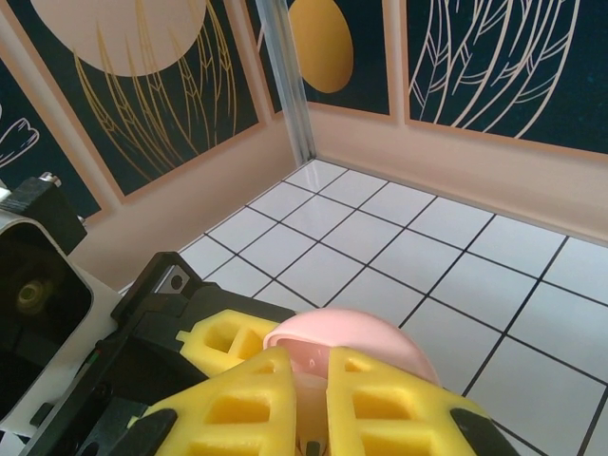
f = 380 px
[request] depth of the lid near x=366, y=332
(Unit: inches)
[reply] Depth: 3.7 inches.
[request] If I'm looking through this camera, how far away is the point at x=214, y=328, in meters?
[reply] 0.122 meters from the camera.
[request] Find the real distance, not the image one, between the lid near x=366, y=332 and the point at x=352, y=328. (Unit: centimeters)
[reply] Around 0.4 centimeters.
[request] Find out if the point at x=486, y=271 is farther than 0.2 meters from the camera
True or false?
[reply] True.
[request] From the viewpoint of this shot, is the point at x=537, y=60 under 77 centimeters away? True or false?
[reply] True.
